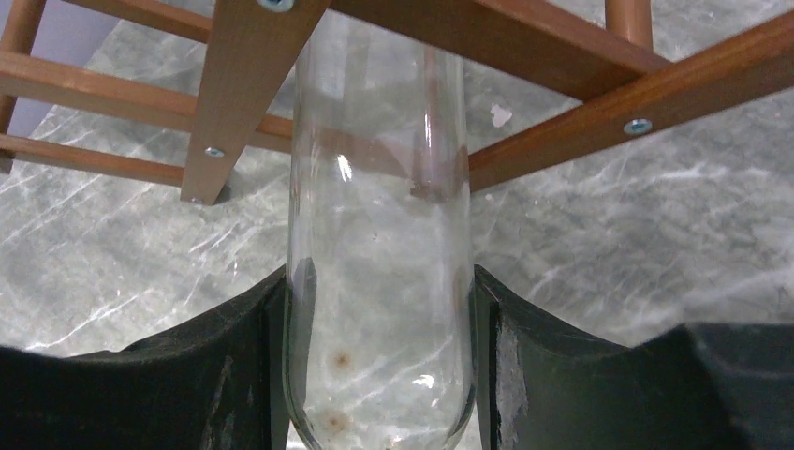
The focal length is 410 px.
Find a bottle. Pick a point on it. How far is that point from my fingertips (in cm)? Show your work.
Where the fingertips would meet: at (388, 274), depth ≈ 14.9 cm
Bottle: at (378, 333), depth ≈ 10.8 cm
Ahead = object depth − fingertip depth = 10.8 − 14.9 = -4.1 cm
Right of the fingertips ≈ -0.1 cm
Down from the fingertips ≈ 1.0 cm
Total distance = √(ahead² + right² + down²) = √((-4.1)² + (-0.1)² + 1.0²) = 4.2 cm
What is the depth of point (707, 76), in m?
0.10
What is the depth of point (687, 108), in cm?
10.8
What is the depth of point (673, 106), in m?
0.11
